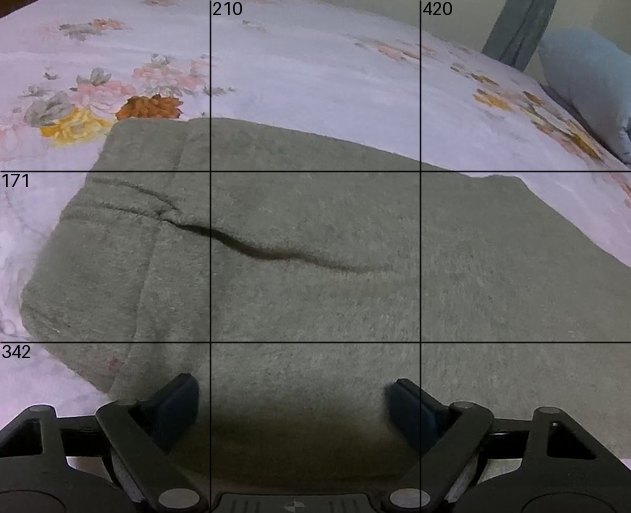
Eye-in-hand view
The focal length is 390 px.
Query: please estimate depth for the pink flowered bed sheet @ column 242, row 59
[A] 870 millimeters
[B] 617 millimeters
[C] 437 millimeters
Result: C
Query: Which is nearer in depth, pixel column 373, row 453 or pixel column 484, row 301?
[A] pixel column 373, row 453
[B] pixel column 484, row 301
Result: A
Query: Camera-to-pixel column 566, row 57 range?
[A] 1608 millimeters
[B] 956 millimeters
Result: B
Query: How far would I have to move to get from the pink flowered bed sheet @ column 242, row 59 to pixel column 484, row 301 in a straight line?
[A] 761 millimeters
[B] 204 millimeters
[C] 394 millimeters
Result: C
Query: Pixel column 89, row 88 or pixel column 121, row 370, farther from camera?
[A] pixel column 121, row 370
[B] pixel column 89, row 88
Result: B
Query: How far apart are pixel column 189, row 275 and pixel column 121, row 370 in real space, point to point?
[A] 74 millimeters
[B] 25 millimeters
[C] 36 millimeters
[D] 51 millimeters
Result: D
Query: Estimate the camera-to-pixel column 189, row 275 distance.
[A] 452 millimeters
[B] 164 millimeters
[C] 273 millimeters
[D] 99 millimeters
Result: B
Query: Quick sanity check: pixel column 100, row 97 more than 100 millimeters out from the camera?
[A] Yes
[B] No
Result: A
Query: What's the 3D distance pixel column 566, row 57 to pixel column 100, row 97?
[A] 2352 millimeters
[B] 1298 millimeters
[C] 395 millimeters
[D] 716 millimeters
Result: B
